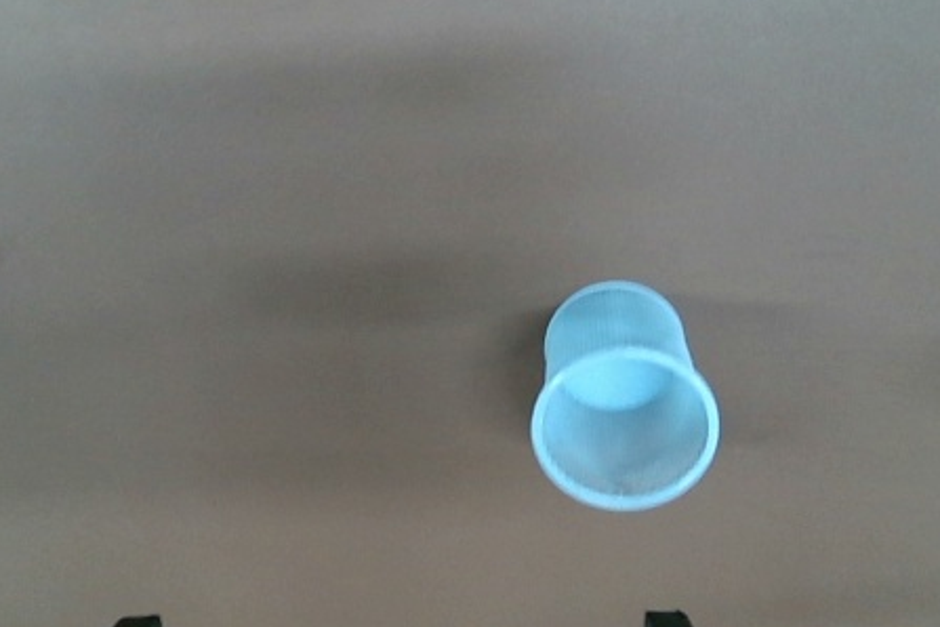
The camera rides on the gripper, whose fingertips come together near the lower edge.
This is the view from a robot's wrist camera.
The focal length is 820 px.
**Question:** If the gripper were to line up with the blue cup at column 625, row 430, would it shift left or right?
[a] right [b] left
**Answer:** a

**Question:** The blue cup at column 625, row 430: still ahead of the fingertips after they advance 0.15 m in the direction they face?
[a] Yes [b] No
**Answer:** a

